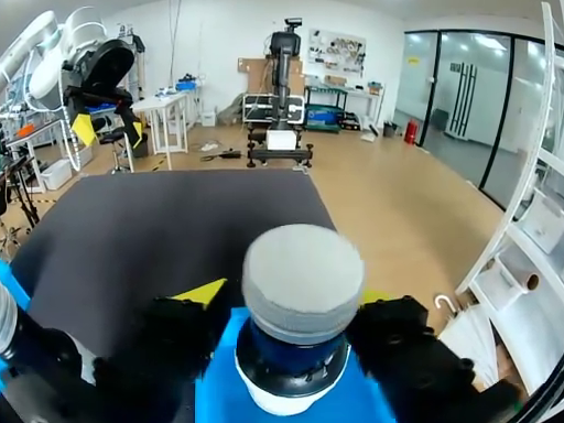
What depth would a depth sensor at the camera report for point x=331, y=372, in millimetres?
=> 92 millimeters
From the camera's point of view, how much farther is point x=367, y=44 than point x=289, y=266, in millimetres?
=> 3199 millimeters
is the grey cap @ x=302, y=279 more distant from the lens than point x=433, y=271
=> no
